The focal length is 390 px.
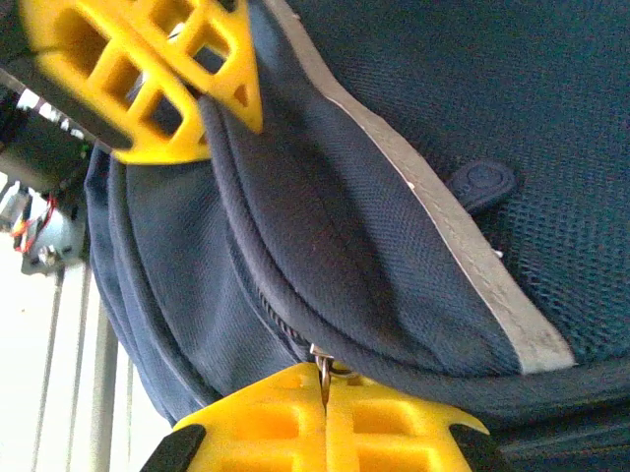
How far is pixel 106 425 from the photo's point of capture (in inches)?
9.94

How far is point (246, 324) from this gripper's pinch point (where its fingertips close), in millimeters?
24

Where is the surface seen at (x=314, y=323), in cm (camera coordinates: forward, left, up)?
(7.5, 0.0, -1.6)

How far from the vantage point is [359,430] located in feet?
0.231

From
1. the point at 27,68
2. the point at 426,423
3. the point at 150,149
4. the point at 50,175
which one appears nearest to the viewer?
the point at 426,423

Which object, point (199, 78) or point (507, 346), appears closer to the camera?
point (507, 346)

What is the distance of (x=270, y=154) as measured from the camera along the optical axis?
4.08 inches

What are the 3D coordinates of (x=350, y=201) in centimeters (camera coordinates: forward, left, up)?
(10.0, -0.9, 1.0)

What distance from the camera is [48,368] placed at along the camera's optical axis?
289 millimetres

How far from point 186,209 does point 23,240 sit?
319mm

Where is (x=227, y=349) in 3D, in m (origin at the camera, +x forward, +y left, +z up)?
(0.098, 0.022, -0.028)

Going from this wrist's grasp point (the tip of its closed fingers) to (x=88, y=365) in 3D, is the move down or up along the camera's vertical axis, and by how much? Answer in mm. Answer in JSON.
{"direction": "down", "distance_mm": 55}

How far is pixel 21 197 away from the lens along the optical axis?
372mm

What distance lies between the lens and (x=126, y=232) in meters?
0.115

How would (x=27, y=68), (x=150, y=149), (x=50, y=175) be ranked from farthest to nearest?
(x=50, y=175) → (x=150, y=149) → (x=27, y=68)

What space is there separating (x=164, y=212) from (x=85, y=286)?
0.238 meters

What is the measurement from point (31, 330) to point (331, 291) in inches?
13.14

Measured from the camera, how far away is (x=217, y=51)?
0.358ft

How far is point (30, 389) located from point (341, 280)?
31.7 centimetres

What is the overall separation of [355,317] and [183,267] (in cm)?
6.1

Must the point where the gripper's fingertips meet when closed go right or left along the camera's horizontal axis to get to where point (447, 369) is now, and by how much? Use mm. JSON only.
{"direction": "right", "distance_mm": 23}

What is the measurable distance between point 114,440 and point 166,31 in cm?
25.1

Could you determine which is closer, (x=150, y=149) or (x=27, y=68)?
(x=27, y=68)

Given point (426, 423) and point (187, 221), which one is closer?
point (426, 423)

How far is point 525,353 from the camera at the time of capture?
0.071 m

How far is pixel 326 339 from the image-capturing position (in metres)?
0.074

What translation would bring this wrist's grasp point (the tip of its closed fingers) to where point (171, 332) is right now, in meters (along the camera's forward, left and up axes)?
(0.011, 0.041, 0.009)
